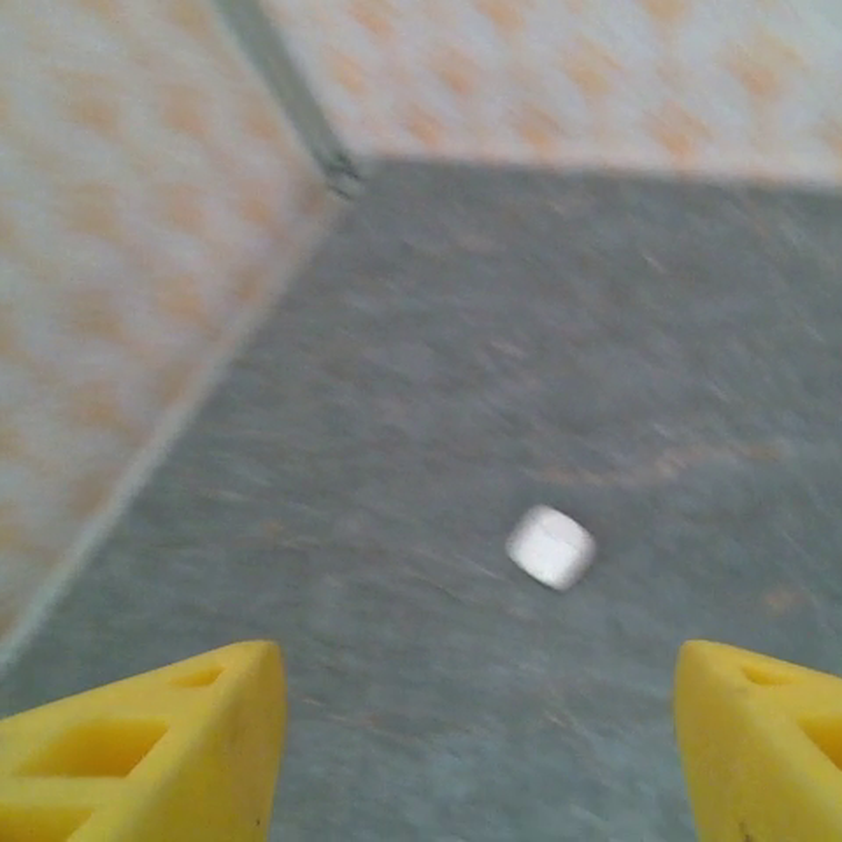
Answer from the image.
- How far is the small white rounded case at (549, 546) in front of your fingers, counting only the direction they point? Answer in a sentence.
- It's 298 mm.
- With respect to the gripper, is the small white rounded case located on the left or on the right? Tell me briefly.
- Looks like right.
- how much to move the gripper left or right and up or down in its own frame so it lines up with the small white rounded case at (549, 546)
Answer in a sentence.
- Move 47 mm right and 201 mm down.
